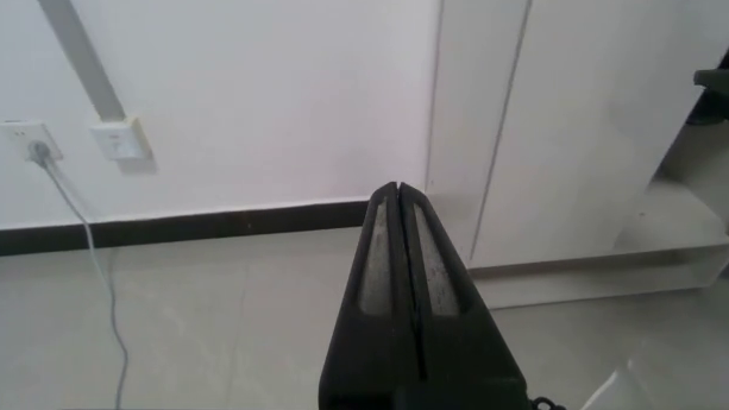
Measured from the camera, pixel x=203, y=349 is 58.7 centimetres away.
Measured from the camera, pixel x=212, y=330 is 60.8 centimetres away.
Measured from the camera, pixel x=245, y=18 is 52.2 centimetres away.
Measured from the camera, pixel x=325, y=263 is 69.9 centimetres away.
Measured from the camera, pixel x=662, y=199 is 66.3 centimetres away.
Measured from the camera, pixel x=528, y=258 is 56.0 centimetres away.
